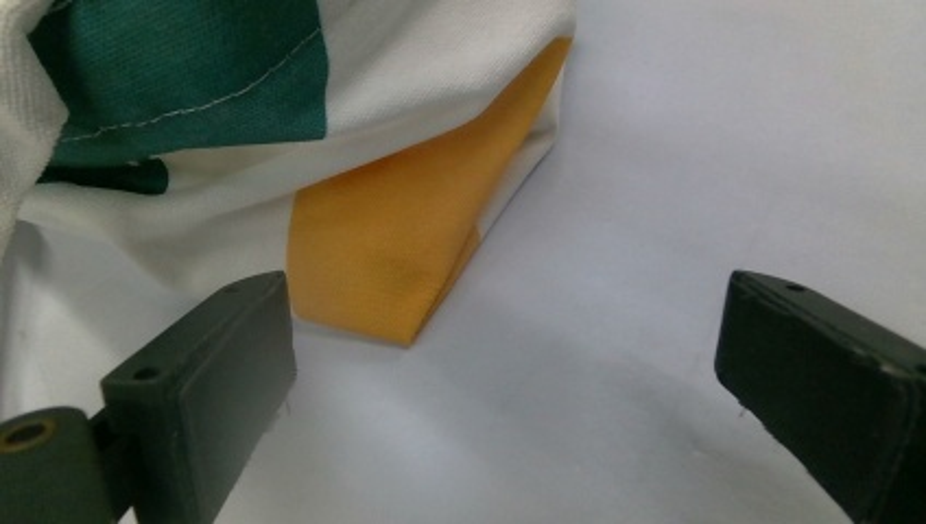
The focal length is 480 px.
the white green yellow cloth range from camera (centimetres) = 12
